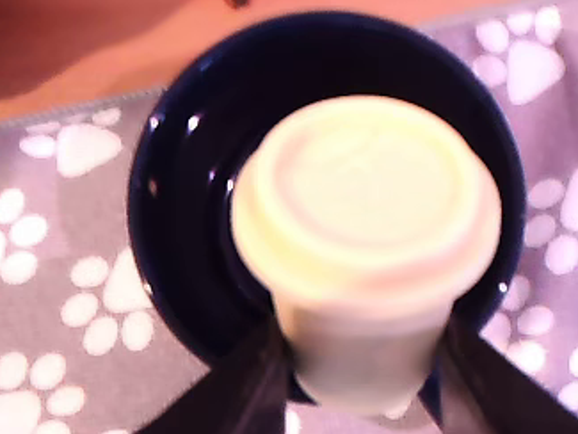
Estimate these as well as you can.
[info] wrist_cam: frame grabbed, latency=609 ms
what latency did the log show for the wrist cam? the log shows a latency of 609 ms.
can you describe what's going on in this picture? a pale cream, capsule-like object with a rounded rim is at the gripper's dark fingers, in front of a dark navy bowl. the bowl sits on a greyish-purple mat with white prints on it, and an orange-brown surface shows at the top. the picture is a bit blurry and the pale object looks overexposed.
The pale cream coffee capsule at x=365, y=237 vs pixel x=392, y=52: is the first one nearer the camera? Yes
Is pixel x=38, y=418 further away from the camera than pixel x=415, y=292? Yes
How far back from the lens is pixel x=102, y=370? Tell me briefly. 24.6 centimetres from the camera.
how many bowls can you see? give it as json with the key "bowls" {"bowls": 1}
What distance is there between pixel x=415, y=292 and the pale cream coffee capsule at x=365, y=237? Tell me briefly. Looks like 0.8 centimetres.
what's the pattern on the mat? white paw prints
